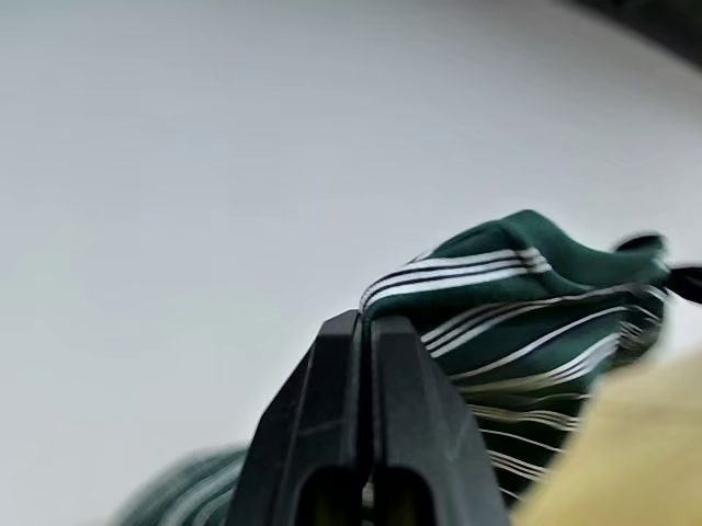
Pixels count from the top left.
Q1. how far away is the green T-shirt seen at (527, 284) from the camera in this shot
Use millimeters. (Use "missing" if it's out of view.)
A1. About 105 millimetres from the camera.

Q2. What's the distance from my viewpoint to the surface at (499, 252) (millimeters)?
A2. About 106 millimetres from the camera.

